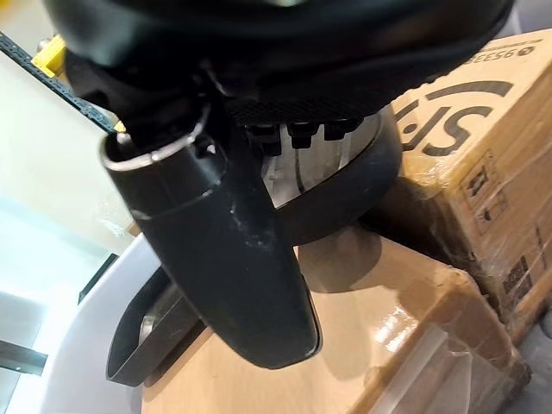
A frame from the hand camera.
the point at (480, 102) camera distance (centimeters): 17.2
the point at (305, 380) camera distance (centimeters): 17.7
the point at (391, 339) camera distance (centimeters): 15.5
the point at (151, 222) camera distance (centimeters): 5.1
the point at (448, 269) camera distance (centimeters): 16.1
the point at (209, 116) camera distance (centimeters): 5.0
